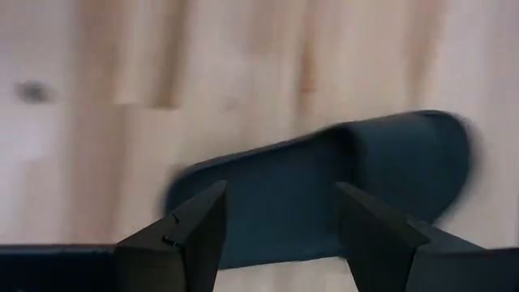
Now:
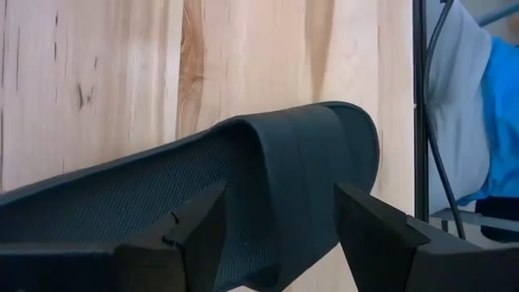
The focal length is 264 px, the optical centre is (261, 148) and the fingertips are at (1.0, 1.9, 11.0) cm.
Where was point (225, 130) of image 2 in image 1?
[328, 133]
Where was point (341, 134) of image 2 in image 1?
[436, 141]
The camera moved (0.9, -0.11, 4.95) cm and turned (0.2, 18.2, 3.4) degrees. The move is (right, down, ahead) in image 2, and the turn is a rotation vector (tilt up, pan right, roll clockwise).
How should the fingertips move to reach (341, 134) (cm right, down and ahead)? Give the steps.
In image 1: (436, 141)
Lens distortion: small
With the camera's turn undone = (436, 141) rotated by (-0.2, -18.2, -3.4) degrees = (333, 136)
Parallax in x = 333 − 341 = -8 px, too small to triangulate
Depth ≈ 19.5 cm
Right of the camera = (x − centre x) × depth / focal length = (341 − 261) × 19.5 / 264 = 5.9 cm
Down from the camera = (y − centre y) × depth / focal length = (134 − 148) × 19.5 / 264 = -1.0 cm
Offset = (right, down, depth) − fingertips = (5.9, -1.0, 19.5) − (1.0, 1.9, 11.0) = (4.9, -2.9, 8.5) cm
Between the fingers? no
